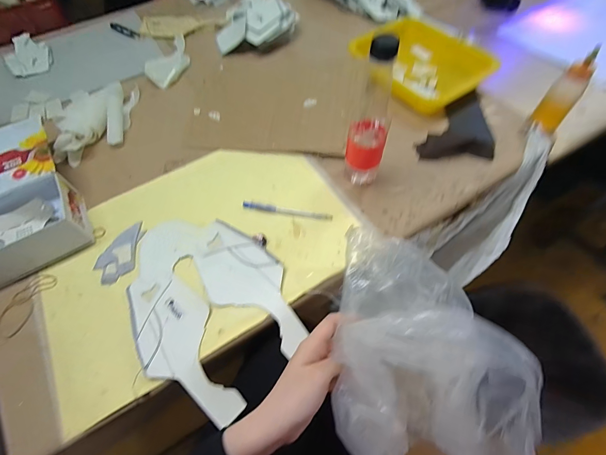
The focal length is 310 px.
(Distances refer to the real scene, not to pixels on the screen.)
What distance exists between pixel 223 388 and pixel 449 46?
760mm

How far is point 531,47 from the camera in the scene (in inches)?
27.95

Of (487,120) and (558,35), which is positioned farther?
(558,35)

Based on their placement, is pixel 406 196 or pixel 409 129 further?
pixel 409 129

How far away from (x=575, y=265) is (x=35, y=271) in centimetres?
155.6

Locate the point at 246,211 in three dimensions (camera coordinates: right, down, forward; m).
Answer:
(-0.089, -0.025, 0.486)

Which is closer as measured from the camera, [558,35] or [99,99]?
[99,99]

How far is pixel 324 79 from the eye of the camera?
592 millimetres

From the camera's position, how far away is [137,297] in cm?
41.8

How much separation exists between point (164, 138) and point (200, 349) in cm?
40.4

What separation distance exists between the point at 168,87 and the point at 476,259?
2.335 ft

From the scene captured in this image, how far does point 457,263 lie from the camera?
625mm

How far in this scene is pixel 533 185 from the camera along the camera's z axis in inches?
21.01

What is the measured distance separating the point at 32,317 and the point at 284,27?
695 mm

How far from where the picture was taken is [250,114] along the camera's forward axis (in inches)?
22.52

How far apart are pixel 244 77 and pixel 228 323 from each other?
1.561 feet

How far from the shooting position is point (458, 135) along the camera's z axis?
1.722 feet

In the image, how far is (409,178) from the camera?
0.503 meters

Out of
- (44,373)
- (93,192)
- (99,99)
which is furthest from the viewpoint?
(99,99)

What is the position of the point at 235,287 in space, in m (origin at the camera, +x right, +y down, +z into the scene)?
(-0.092, 0.082, 0.424)

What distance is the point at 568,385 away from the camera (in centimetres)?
70.1

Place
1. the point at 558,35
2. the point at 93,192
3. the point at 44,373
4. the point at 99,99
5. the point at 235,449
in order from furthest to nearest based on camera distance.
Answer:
the point at 558,35
the point at 99,99
the point at 93,192
the point at 44,373
the point at 235,449

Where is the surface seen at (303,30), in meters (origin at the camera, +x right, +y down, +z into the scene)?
(0.001, -0.463, 0.729)
